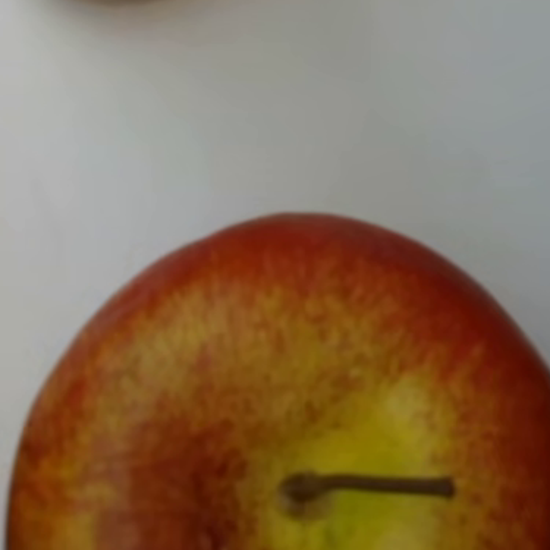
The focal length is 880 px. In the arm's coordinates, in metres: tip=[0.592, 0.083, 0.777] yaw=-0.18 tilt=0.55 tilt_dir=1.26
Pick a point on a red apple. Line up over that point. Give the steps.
Red apple: pixel (298, 408)
Where the gripper would land: (336, 448)
Gap right in the picture ≈ -0.006 m
Gap up in the picture ≈ 0.007 m
Picture right, in the arm's axes = (cos(yaw), sin(yaw)) = (cos(-0.18), sin(-0.18)) = (0.984, -0.179)
Picture up, in the arm's axes = (-sin(yaw), cos(yaw)) = (0.179, 0.984)
Move = gap right × picture right + gap up × picture up = -0.006 × (0.984, -0.179) + 0.007 × (0.179, 0.984) = (-0.005, 0.008) m
New position = tip + move = (0.592, 0.083) + (-0.005, 0.008) = (0.587, 0.091) m
Length of the move = √((-0.005)² + 0.008²) = 0.009 m
Lined up before the move (within 0.02 m)? 0.009 < 0.02, so yes
